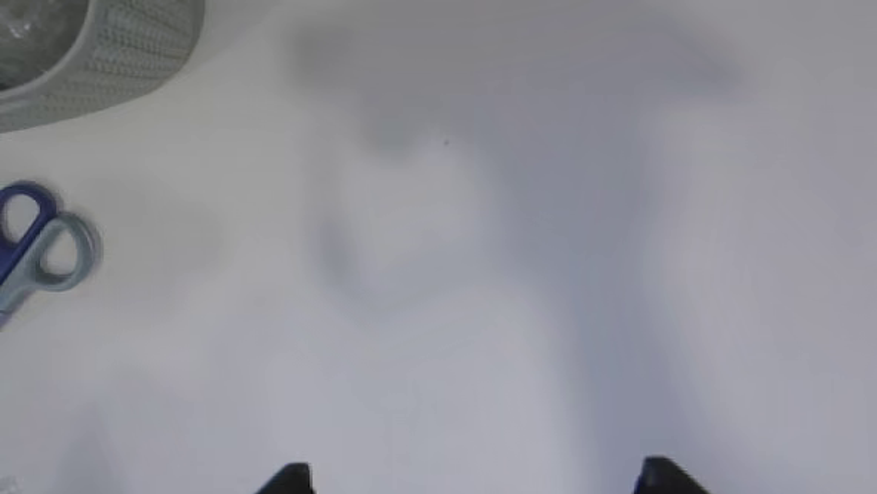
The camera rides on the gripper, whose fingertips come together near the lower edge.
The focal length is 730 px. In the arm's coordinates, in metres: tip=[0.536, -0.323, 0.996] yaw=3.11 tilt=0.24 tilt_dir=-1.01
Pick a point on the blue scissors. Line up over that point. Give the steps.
Blue scissors: at (37, 252)
Where the gripper would land: (522, 281)
Error right in the image ≈ -0.218 m
Error up in the image ≈ 0.010 m
Image right, in the arm's axes = (cos(yaw), sin(yaw)) = (cos(3.11), sin(3.11)) = (-1.000, 0.032)
Image up, in the arm's axes = (-sin(yaw), cos(yaw)) = (-0.032, -1.000)
Move = error right × image right + error up × image up = -0.218 × (-1.000, 0.032) + 0.010 × (-0.032, -1.000) = (0.218, -0.017) m
Goal = tip + move = (0.536, -0.323) + (0.218, -0.017) = (0.754, -0.340) m
Length of the move = √(0.218² + (-0.017)²) = 0.219 m
Lined up before the move (within 0.02 m)? 0.219 ≥ 0.02, so no
